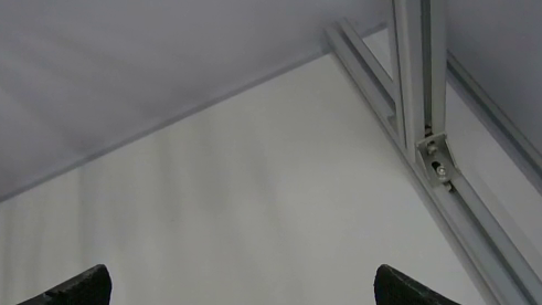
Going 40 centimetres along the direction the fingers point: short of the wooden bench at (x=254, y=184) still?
I can't spot any wooden bench.

Point to a frame rail.
(x=471, y=221)

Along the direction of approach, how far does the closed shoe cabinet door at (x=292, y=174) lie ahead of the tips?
I can't spot any closed shoe cabinet door.

